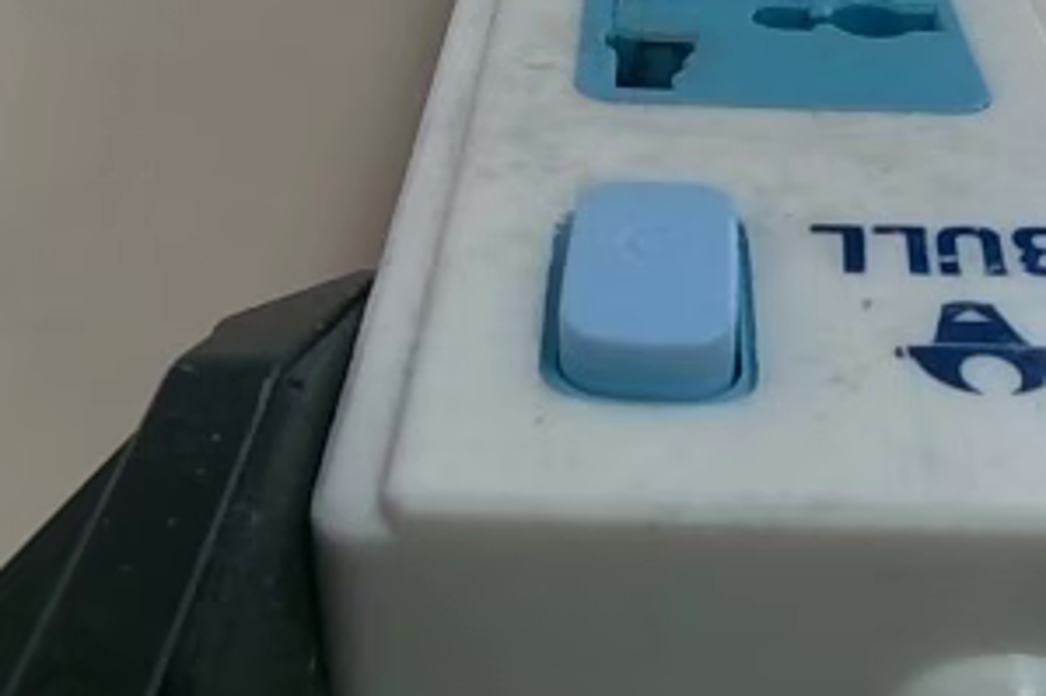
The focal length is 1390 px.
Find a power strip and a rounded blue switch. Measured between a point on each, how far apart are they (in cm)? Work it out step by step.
Power strip: pixel (809, 438), depth ≈ 7.9 cm
Rounded blue switch: pixel (648, 306), depth ≈ 8.2 cm
Gap across the image ≈ 1.2 cm
Depth gap = 8.2 - 7.9 = 0.3 cm
Distance = √(gap across the image² + depth gap²) = √(1.2² + 0.3²) = 1.2 cm
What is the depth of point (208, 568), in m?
0.064
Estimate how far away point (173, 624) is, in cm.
6.2
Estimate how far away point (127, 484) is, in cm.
7.0
